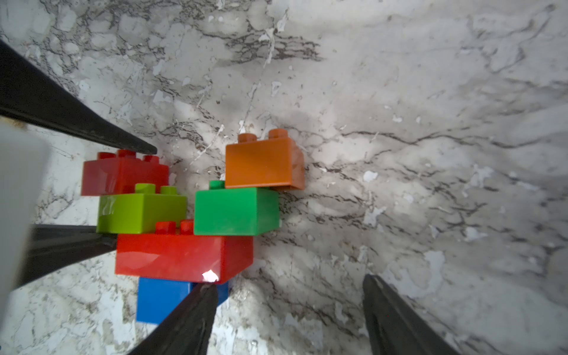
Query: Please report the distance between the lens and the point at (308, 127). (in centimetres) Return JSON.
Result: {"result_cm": 11.7}
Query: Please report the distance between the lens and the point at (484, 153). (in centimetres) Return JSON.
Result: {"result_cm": 9.3}
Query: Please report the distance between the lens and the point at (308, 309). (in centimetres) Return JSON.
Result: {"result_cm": 10.5}
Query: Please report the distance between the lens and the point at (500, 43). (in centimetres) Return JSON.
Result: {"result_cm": 9.7}
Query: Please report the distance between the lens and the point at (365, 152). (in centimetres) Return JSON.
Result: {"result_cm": 10.7}
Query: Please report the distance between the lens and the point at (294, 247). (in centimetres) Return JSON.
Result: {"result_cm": 11.0}
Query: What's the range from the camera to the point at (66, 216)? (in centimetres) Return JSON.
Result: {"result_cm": 16.1}
